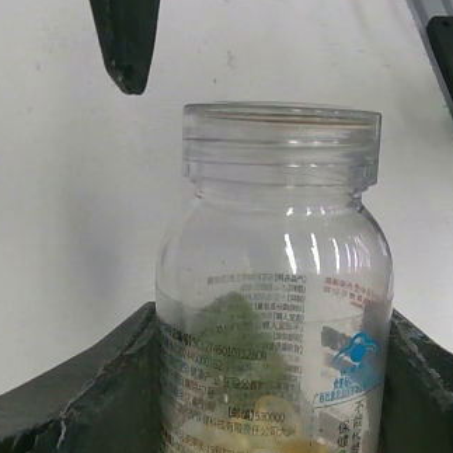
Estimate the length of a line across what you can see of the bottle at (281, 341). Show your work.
True size ~ 4.5 cm
Edges: (160, 341), (386, 341)
Size in the image = 386 - 160 = 226 px
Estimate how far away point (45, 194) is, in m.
0.332
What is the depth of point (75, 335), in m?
0.301
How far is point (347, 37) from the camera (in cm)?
44.1
